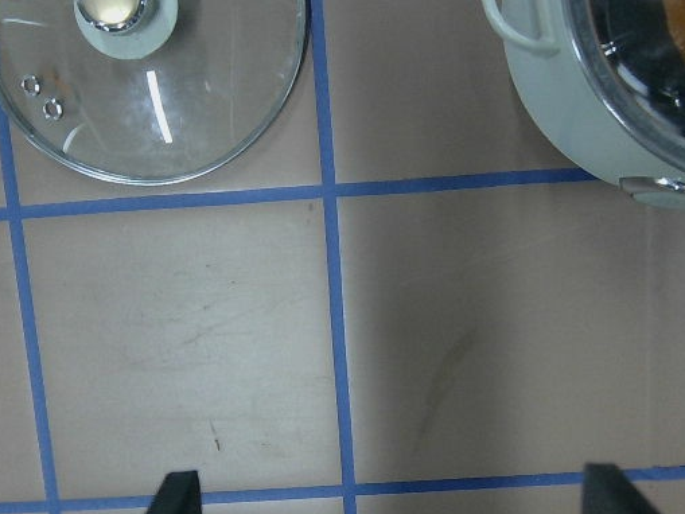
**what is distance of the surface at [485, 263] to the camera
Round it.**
Approximately 47cm

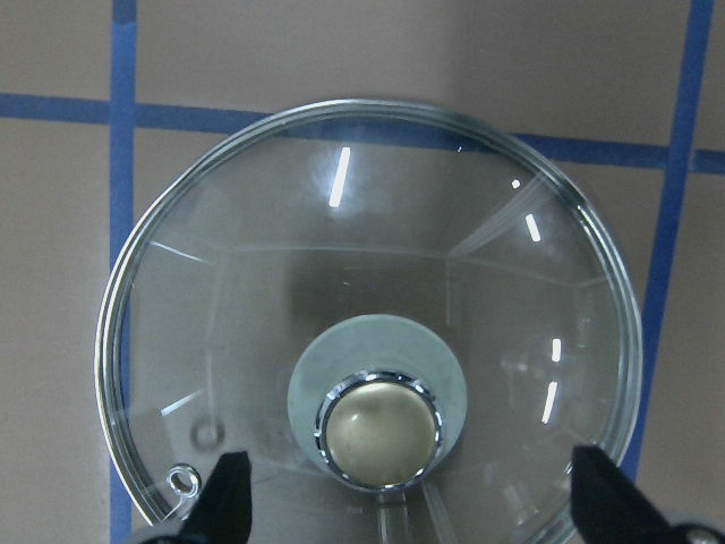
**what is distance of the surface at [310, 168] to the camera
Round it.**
Approximately 22cm

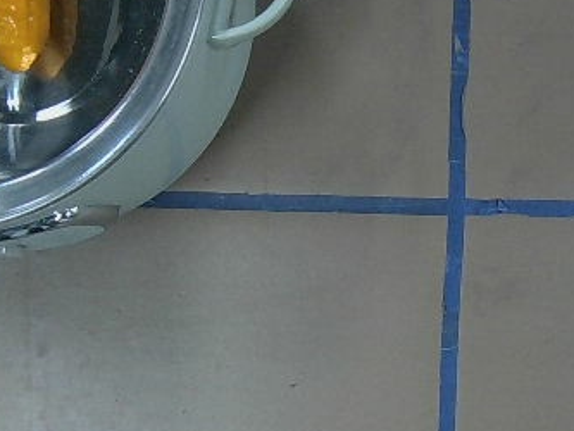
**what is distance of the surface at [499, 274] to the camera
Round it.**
Approximately 46cm

